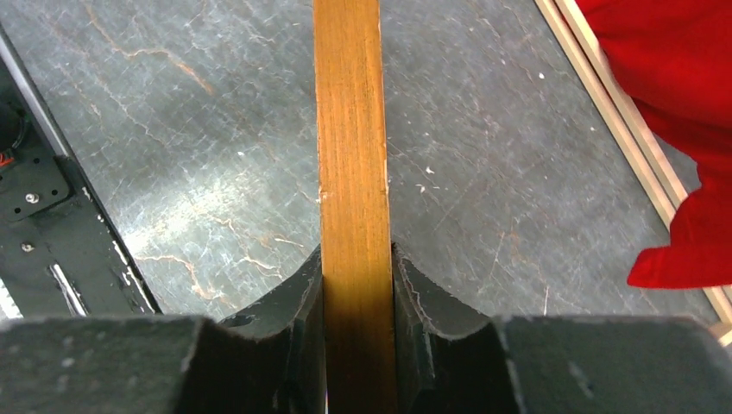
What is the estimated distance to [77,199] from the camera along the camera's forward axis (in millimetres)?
412

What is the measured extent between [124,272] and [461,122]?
1.419 ft

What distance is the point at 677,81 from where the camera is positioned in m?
0.356

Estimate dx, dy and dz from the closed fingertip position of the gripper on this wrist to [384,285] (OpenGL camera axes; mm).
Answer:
(8, -6, 39)

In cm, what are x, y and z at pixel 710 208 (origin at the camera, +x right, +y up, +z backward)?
(32.4, 0.0, -34.5)

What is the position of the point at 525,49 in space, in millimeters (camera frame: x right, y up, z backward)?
(213, 210, -491)

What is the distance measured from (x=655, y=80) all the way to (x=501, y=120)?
158 millimetres

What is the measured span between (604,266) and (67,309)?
0.636 metres

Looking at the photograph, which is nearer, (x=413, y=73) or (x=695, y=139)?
(x=695, y=139)

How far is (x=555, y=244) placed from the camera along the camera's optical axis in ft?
1.553

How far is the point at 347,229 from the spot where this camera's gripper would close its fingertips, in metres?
0.041

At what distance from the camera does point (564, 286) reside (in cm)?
47.0

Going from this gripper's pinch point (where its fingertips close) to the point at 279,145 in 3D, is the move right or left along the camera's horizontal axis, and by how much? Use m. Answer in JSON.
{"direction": "left", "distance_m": 0.099}

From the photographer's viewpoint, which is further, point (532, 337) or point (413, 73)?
point (413, 73)

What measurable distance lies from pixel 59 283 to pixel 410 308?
466 millimetres

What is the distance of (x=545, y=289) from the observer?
467 millimetres

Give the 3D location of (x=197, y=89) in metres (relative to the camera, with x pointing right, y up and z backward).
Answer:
(-0.197, 0.140, -0.438)

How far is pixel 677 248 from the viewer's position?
330 millimetres

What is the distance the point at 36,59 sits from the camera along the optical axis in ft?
1.378

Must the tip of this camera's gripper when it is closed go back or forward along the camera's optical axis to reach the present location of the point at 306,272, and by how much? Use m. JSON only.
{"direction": "back", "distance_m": 0.042}

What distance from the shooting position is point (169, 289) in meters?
0.416

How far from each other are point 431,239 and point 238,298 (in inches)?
9.28

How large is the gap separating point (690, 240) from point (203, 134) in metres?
0.509

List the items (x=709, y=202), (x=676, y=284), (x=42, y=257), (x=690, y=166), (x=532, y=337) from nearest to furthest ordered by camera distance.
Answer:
(x=532, y=337), (x=676, y=284), (x=709, y=202), (x=42, y=257), (x=690, y=166)

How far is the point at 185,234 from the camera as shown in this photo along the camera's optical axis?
16.64 inches

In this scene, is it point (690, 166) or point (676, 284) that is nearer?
point (676, 284)

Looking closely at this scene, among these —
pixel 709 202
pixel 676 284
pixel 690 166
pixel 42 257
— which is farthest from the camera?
pixel 690 166
